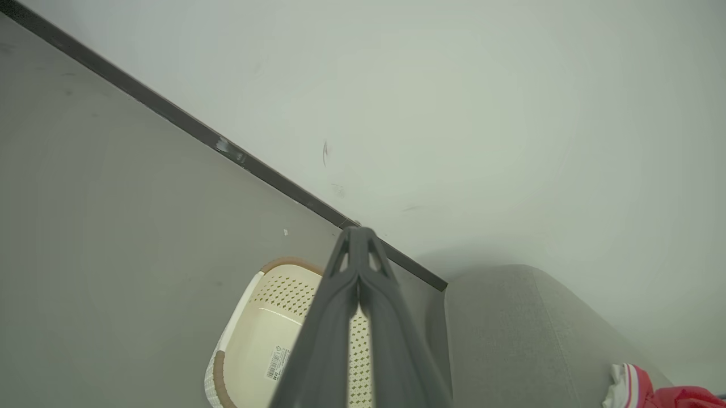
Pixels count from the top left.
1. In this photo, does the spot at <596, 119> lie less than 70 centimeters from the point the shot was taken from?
yes
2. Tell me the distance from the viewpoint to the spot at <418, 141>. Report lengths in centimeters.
approx. 57.3 centimeters
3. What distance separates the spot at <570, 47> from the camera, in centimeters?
approx. 42.9 centimeters
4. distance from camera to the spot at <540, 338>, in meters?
approx. 0.485 meters
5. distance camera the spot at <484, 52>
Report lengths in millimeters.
approx. 453 millimeters
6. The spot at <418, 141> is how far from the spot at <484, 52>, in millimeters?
approx. 195 millimeters
